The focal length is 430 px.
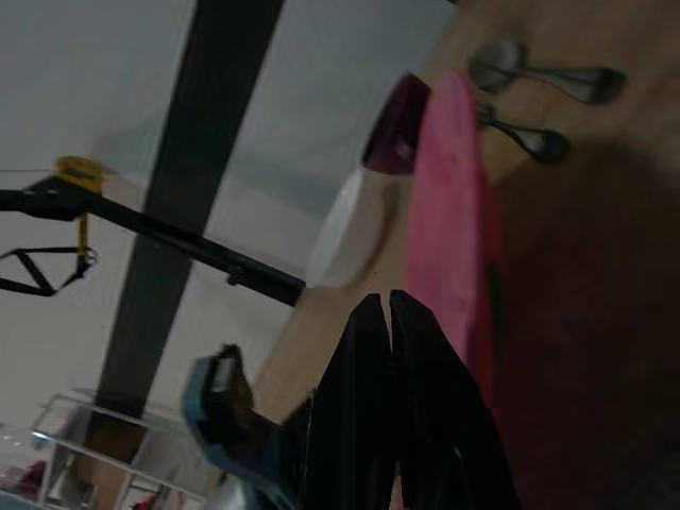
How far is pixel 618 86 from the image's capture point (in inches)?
8.30

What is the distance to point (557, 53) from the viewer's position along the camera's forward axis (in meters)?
0.275

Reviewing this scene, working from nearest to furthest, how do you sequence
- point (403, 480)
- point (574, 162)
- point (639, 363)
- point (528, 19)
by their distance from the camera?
point (403, 480)
point (639, 363)
point (574, 162)
point (528, 19)

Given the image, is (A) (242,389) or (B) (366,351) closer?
(B) (366,351)

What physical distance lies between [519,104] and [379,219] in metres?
0.193

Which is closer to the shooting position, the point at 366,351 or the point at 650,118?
the point at 366,351

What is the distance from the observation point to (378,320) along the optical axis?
0.085 meters

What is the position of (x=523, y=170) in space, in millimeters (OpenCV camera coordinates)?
(115, -47, 262)

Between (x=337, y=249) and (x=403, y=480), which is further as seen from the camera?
(x=337, y=249)

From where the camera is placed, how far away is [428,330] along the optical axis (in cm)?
8.2

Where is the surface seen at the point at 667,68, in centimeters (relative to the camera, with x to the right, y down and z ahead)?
(14.4, -7.8, 18.6)

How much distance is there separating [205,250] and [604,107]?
1182mm

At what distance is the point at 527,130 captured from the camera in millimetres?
271

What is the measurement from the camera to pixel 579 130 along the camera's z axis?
22.7 cm

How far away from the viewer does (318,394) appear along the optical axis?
0.236ft

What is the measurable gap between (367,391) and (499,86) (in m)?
0.327

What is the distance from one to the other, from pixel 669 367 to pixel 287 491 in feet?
0.675

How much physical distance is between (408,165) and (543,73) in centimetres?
12.2

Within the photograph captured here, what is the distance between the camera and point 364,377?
2.79 inches

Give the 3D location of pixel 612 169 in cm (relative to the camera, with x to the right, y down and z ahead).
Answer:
(12.6, -3.6, 19.5)

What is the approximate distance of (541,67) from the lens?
28.6 centimetres

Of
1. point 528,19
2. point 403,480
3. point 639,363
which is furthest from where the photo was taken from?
point 528,19

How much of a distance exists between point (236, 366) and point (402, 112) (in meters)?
0.227
